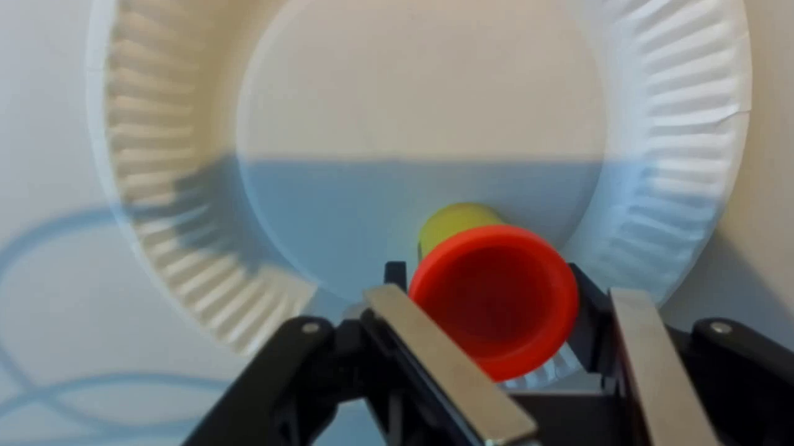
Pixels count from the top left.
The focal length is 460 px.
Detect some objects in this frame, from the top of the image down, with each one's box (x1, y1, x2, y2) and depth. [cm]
- white paper plate: [87, 0, 751, 355], 17.3 cm
- yellow-green object: [419, 203, 505, 258], 16.3 cm

